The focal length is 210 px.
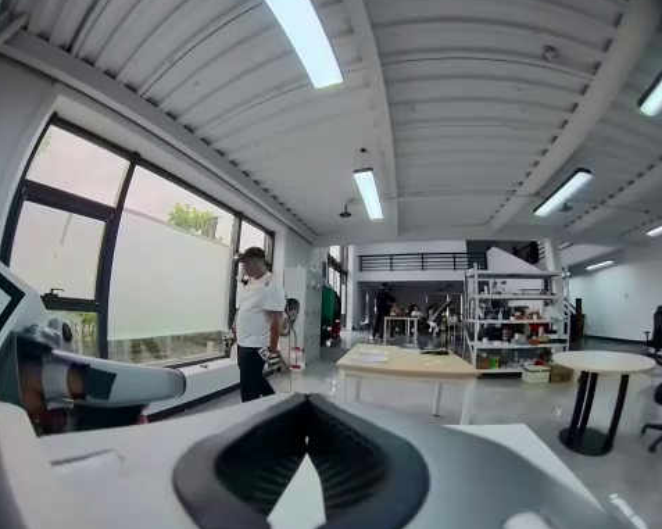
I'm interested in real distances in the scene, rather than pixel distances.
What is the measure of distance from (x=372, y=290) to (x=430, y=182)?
3.322 m

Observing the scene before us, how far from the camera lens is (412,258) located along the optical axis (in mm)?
5163

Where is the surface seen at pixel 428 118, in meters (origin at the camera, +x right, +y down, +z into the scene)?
(0.928, -1.386, 1.747)

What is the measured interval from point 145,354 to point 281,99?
279.6 centimetres

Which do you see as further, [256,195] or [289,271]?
[289,271]

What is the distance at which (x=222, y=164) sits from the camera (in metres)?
2.224

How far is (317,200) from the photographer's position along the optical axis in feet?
11.160

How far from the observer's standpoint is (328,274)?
514.3 cm

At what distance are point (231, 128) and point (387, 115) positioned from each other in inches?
58.26

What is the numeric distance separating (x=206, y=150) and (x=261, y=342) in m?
2.130

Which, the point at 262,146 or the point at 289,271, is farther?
the point at 289,271

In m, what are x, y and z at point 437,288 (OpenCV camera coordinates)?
(2.765, 0.555, 5.144)

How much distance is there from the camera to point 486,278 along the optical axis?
136.95 inches

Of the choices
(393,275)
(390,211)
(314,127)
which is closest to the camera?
(314,127)

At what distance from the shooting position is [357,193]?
10.457ft

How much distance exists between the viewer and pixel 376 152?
226.5 cm

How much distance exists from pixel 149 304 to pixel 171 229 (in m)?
0.884

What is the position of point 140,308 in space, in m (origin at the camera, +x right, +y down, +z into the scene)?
(-1.915, 0.397, 1.589)

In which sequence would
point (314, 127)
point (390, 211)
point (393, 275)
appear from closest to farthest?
point (314, 127)
point (390, 211)
point (393, 275)

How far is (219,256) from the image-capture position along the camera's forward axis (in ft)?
8.873

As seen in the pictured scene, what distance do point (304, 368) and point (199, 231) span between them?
8.936 feet

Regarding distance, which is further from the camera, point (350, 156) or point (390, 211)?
point (390, 211)

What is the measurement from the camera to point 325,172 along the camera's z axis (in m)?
2.673
